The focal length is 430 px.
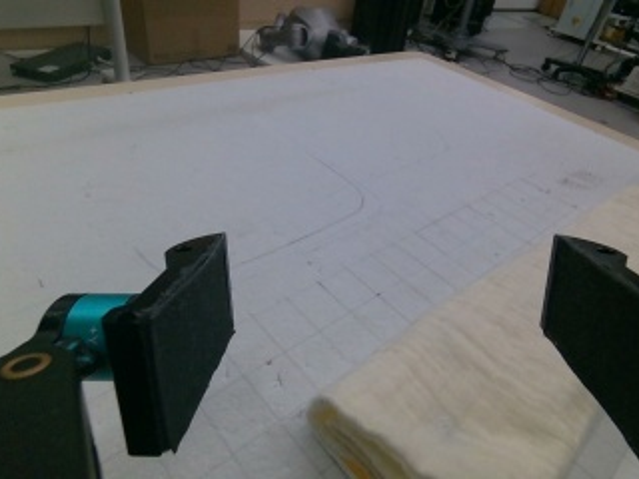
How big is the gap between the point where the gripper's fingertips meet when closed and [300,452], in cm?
8.3

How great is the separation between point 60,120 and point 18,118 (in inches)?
1.01

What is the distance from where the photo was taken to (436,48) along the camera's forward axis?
3.204m

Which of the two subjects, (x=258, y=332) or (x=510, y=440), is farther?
(x=258, y=332)

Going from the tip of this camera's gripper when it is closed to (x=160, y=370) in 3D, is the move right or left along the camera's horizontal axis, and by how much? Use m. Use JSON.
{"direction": "left", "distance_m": 0.041}

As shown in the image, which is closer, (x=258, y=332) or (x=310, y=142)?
(x=258, y=332)

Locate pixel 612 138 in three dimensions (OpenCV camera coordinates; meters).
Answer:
(0.336, -0.116, 0.474)

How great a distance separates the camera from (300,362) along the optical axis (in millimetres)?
181

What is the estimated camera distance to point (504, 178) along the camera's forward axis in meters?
0.343

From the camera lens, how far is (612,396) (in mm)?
75

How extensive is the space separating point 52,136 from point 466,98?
0.414 meters

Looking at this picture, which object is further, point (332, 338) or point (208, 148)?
point (208, 148)

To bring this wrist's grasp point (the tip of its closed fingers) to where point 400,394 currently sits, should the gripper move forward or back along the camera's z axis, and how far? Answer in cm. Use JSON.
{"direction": "forward", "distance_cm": 4.2}

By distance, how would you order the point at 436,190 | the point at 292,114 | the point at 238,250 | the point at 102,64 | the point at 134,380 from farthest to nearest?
the point at 102,64 > the point at 292,114 > the point at 436,190 > the point at 238,250 > the point at 134,380

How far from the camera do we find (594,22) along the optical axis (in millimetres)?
3307

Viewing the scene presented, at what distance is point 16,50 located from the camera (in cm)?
204.5

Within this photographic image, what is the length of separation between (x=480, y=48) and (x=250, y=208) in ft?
11.855

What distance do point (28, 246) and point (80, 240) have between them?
22 mm

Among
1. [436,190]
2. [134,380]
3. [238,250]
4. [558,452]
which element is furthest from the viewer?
[436,190]

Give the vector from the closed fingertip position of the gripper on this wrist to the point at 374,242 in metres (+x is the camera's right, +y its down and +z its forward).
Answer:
(0.015, -0.004, 0.140)

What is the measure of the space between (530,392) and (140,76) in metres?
2.211

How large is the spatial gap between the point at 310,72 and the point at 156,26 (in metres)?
1.937

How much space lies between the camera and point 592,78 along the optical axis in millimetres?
2991

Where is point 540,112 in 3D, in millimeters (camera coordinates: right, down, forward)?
(262, -150, 496)

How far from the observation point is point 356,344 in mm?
192

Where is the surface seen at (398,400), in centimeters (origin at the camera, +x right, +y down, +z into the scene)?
(2.8, 5.7, 15.1)

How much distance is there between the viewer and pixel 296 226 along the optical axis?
0.835 feet
